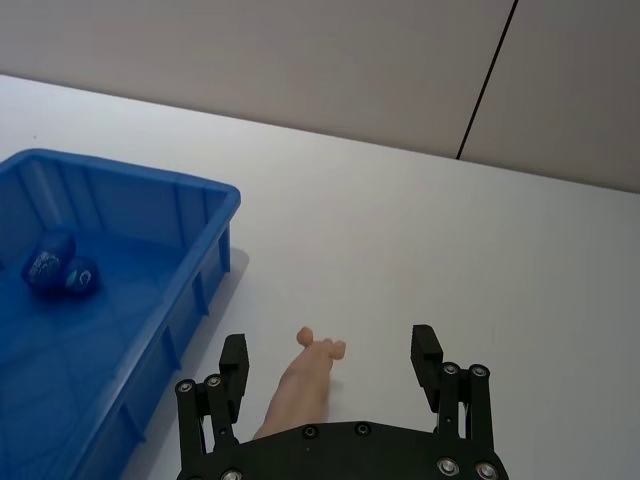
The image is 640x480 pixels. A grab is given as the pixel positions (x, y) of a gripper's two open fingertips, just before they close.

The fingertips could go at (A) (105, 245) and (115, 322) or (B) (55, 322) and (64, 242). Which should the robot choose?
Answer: B

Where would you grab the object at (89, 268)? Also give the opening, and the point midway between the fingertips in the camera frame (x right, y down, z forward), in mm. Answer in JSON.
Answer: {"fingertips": [[11, 299], [112, 264]], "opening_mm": 67, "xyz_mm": [-186, 30, 287]}

